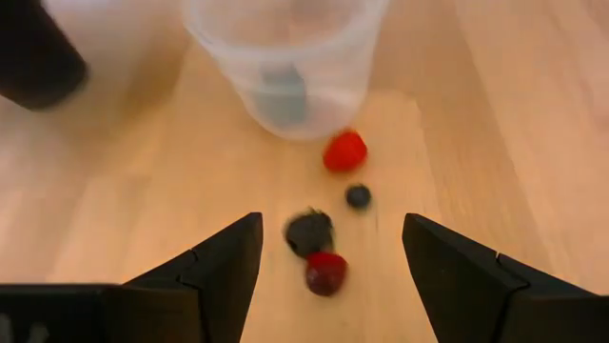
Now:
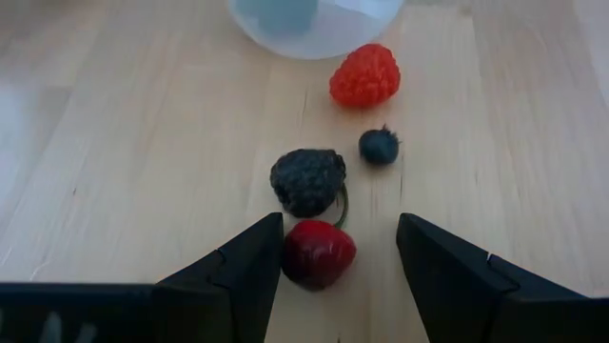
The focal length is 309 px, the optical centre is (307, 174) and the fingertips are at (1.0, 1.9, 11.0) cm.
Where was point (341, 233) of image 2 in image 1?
[338, 257]
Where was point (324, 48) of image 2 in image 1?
[315, 131]
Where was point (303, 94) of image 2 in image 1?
[304, 166]
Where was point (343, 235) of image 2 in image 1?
[339, 258]
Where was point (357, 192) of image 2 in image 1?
[347, 229]
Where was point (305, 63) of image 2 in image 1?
[304, 143]
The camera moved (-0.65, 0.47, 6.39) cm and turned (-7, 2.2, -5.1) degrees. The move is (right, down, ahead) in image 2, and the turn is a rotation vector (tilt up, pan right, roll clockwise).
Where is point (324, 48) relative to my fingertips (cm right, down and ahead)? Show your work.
In image 1: (315, 131)
Lens distortion: small
With the camera's turn undone = (315, 131) rotated by (7, -2.2, 5.1) degrees = (309, 92)
Shift in y = 92 - 48 = 44 px
Pixels from centre = 92 - 174 = -82 px
Depth = (focal length * move down - pixels from centre * move ahead) / shift = (309 * 0.47 - (-82) * 6.39) / 44 = (145.23 - (-523.98)) / 44 = 669.21 / 44 = 15.2 cm
Right of the camera = (x - centre x) * depth / focal length = (324 - 307) * 15.2 / 309 = 0.8 cm
Down from the camera = (y - centre y) * depth / focal length = (48 - 174) * 15.2 / 309 = -6.2 cm
From the fingertips = (right, down, depth) - fingertips = (0.8, -6.2, 15.2) - (1.0, 1.9, 11.0) = (-0.2, -8.1, 4.2) cm
Between the fingers? no
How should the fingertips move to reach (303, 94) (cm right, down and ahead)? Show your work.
In image 1: (304, 166)
Lens distortion: small
With the camera's turn undone = (304, 166) rotated by (7, -2.2, 5.1) degrees = (294, 127)
Shift in y = 127 - 94 = 33 px
Pixels from centre = 127 - 174 = -47 px
Depth = (focal length * move down - pixels from centre * move ahead) / shift = (309 * 0.47 - (-47) * 6.39) / 33 = (145.23 - (-300.33)) / 33 = 445.56 / 33 = 13.5 cm
Right of the camera = (x - centre x) * depth / focal length = (303 - 307) * 13.5 / 309 = -0.2 cm
Down from the camera = (y - centre y) * depth / focal length = (94 - 174) * 13.5 / 309 = -3.5 cm
From the fingertips = (right, down, depth) - fingertips = (-0.2, -3.5, 13.5) - (1.0, 1.9, 11.0) = (-1.2, -5.4, 2.5) cm
Between the fingers? no
